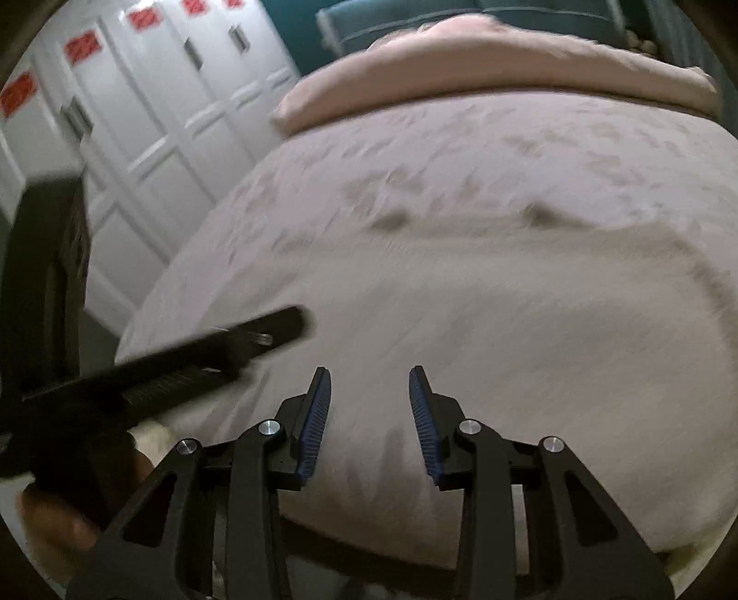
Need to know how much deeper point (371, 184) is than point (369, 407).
201 mm

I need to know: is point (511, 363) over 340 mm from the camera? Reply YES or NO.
NO

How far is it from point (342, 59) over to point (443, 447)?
1014 mm

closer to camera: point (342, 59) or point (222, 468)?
point (222, 468)

